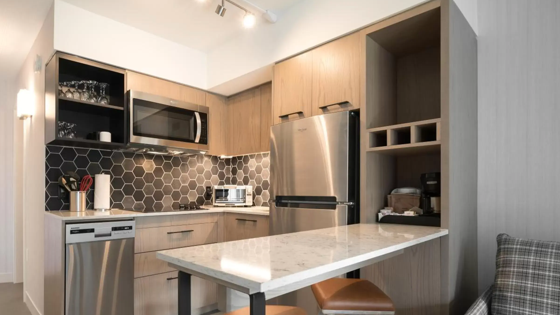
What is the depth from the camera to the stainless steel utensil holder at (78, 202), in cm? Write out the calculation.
Edge pixels: (77, 190), (77, 211)
Physical size across the view: about 17.3 cm
Size in pixels = 211 - 190 = 21 px
Focal length: about 320 px
Depth = focal length * physical size / size in pixels = 320 * 17.3 / 21 = 263.6 cm
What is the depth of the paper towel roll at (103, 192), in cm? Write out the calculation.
Edge pixels: (102, 173), (102, 210)
Physical size across the view: about 31.0 cm
Size in pixels = 210 - 173 = 37 px
Depth = focal length * physical size / size in pixels = 320 * 31.0 / 37 = 268.1 cm
